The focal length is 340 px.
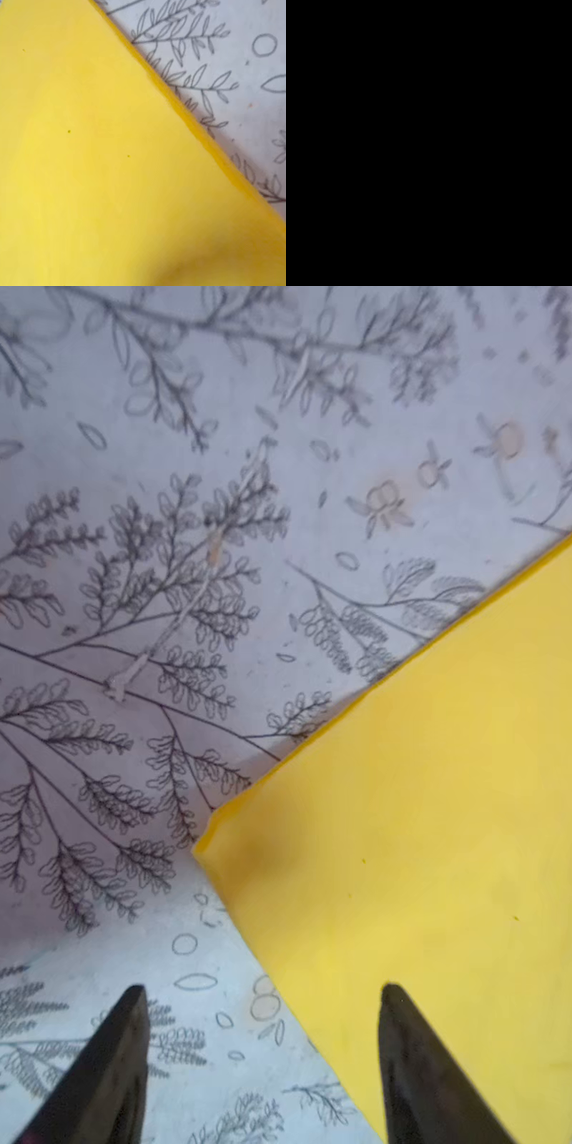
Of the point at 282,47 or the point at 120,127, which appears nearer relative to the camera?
the point at 282,47

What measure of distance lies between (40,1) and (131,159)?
67mm

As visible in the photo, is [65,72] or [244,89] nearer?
[244,89]

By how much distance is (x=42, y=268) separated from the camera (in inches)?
5.17

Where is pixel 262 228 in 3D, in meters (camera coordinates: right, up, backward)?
(0.032, -0.022, -0.087)

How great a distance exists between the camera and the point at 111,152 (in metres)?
0.114

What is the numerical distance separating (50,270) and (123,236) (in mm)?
38

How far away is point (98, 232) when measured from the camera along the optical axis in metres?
0.117

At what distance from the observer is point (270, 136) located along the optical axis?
90 mm

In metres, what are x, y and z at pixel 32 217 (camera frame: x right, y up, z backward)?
(-0.042, -0.028, -0.134)

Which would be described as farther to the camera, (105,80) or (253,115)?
(105,80)

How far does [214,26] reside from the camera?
0.099 meters

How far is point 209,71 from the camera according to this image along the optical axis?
0.327 ft

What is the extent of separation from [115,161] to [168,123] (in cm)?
2.2

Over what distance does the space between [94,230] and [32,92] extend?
2.13 inches

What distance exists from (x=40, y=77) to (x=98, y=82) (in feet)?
0.091

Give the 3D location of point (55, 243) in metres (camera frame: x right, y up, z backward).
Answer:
(-0.032, -0.035, -0.128)

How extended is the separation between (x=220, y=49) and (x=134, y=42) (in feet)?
0.097

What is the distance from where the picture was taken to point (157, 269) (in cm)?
10.4

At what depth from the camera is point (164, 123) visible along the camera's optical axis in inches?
4.10

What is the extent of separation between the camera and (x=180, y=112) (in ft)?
0.336
